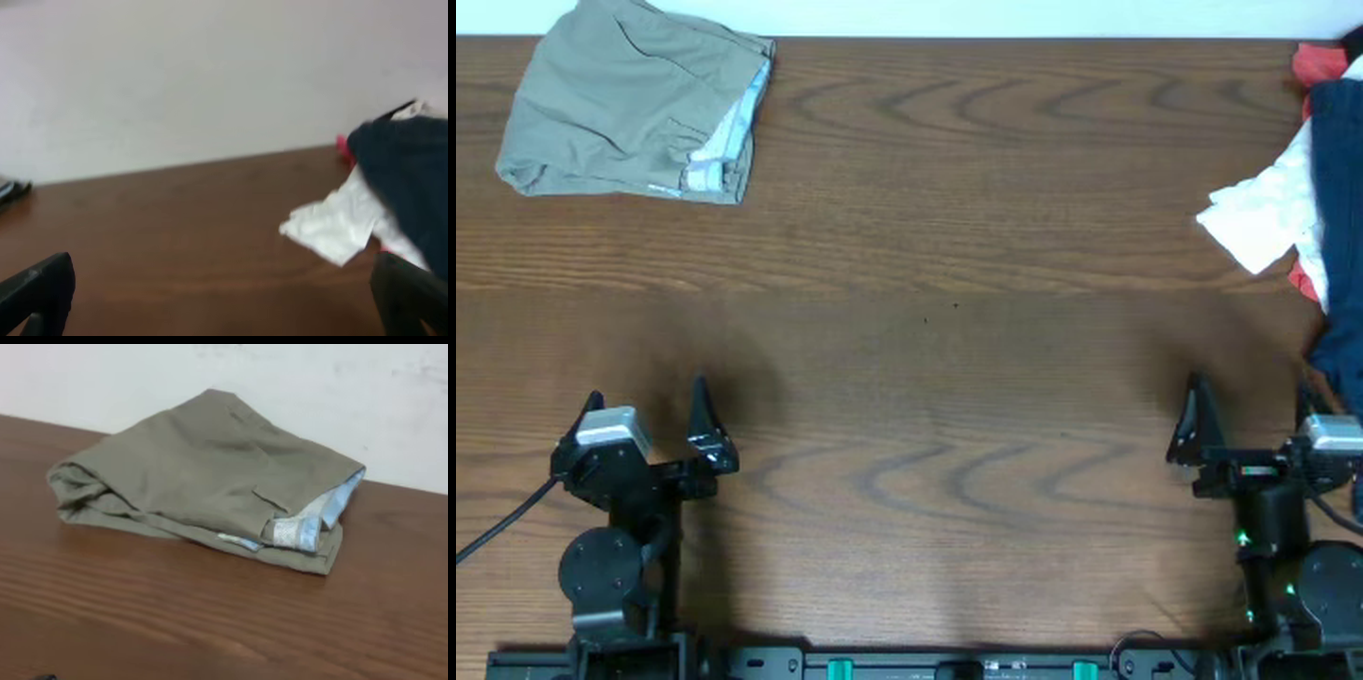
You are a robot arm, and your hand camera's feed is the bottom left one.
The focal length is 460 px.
Please tell me whether the white wall @ (394, 367) or the spot at (72, 617) is farther from the camera. Tell me briefly.
Answer:
That would be the white wall @ (394, 367).
Need to know the nearer one: the spot at (159, 637) or the spot at (343, 426). Tell me briefly.
Answer:
Looks like the spot at (159, 637).
Work out how far the white wall @ (394, 367) is from the spot at (361, 488). Tell me briefly.
Answer:
That's roughly 150 millimeters.
Can you tell how far the spot at (426, 585) is from the camera? Tell me briefly.
Answer:
It's about 400 millimeters away.
Give me the difference in range between the spot at (361, 488) and the spot at (11, 583), the first being farther. Tell me briefly.
Answer:
It's 199 millimeters farther away.
The spot at (152, 617) — depth? Tell me briefly.
Answer:
That's 349 millimeters.
Straight-line distance, the spot at (72, 617) to the spot at (11, 583)? Tell me briefly.
Answer:
Around 65 millimeters.
The spot at (426, 585) to the spot at (343, 426), how far? Tell me briefly.
Answer:
Best guess: 248 millimeters.
